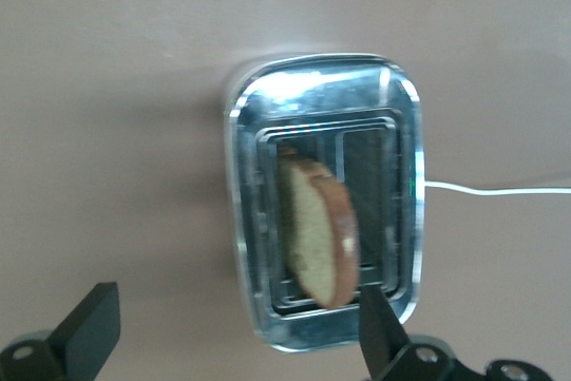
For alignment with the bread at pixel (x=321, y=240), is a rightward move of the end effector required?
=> yes
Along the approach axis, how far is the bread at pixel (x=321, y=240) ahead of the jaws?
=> Depth-wise, along the approach, the bread at pixel (x=321, y=240) lies in front of the fingers by 12.0 cm.
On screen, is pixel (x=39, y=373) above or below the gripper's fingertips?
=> Pixel (x=39, y=373) appears below the gripper's fingertips in the shot.
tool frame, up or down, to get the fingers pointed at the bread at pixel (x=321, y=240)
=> In gripper coordinates, the vertical direction toward the bread at pixel (x=321, y=240) is down.
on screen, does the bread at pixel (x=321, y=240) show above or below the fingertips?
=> In the image, the bread at pixel (x=321, y=240) is above the fingertips.
